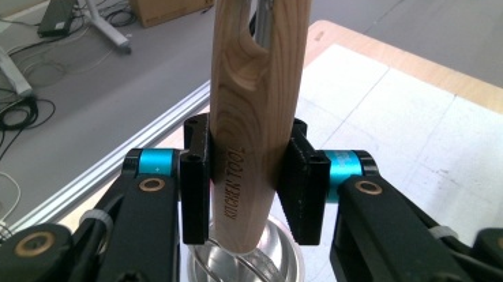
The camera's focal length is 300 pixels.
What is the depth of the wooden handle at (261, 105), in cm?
8.6
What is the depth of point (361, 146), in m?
0.490
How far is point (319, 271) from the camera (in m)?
0.374
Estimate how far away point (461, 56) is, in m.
1.534
